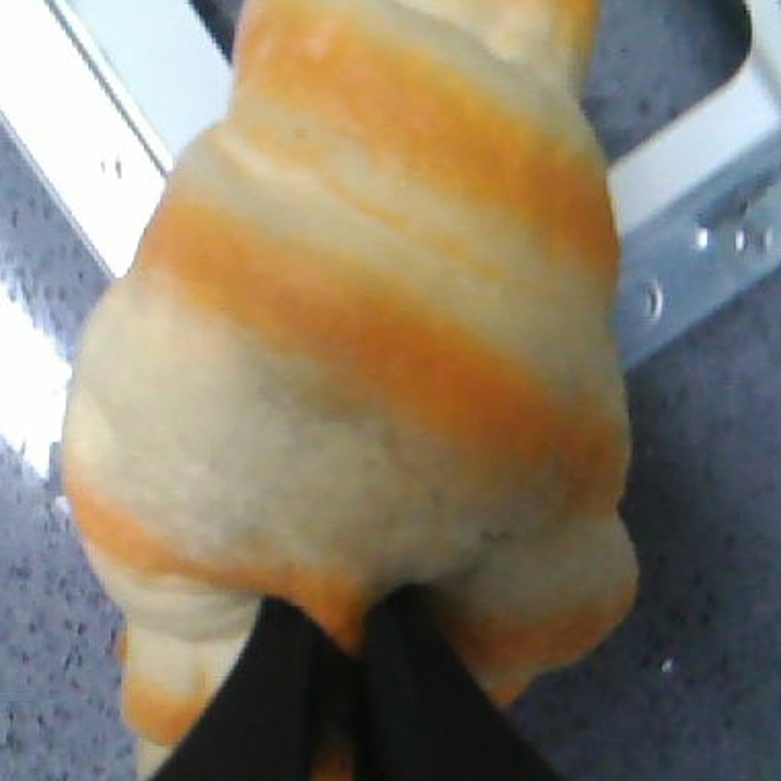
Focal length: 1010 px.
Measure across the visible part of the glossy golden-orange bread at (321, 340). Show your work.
True size ≈ 5.9 cm
Endpoints: (80, 353), (608, 325)
Size in pixels = sqrt((608 - 80)^2 + (353 - 325)^2) = 529 px
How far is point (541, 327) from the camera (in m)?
0.107
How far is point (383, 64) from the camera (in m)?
0.107
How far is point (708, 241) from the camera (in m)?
0.208
